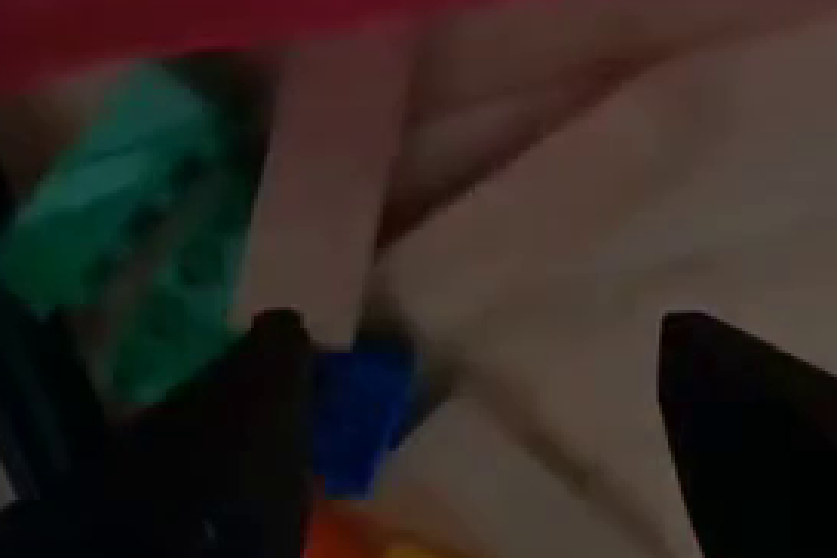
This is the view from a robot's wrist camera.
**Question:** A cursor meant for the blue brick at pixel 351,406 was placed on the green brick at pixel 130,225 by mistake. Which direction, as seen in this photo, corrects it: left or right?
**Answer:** right

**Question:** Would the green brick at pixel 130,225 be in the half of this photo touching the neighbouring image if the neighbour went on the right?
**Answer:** no

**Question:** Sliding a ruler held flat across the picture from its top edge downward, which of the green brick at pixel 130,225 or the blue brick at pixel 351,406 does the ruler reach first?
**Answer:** the green brick

